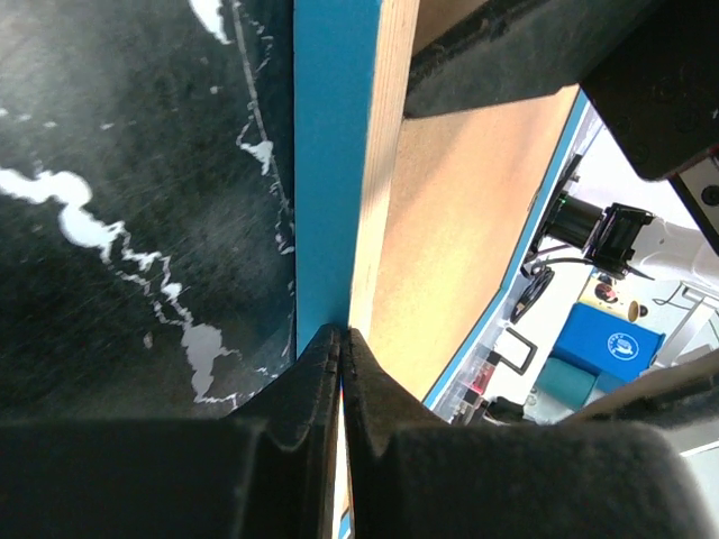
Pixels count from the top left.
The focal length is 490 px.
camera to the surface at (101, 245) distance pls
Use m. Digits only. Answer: 0.080
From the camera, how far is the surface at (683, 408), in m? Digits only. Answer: 0.086
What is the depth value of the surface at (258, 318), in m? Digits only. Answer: 0.137
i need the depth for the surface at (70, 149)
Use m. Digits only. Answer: 0.069
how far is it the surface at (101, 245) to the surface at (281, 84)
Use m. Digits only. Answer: 0.049
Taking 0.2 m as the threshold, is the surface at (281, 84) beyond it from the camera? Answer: nope
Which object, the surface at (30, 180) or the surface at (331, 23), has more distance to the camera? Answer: surface at (331, 23)
